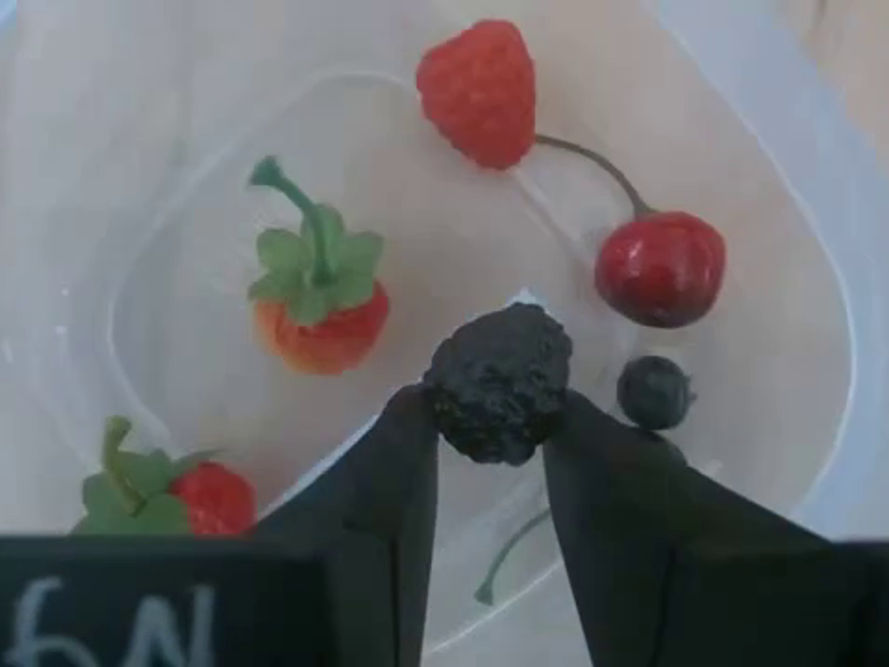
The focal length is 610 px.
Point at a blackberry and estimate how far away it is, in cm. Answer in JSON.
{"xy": [500, 382], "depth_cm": 9.7}
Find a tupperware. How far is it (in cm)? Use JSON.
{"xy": [876, 334], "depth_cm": 13.7}
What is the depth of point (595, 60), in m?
0.137
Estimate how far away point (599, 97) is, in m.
0.138
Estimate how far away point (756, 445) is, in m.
0.142
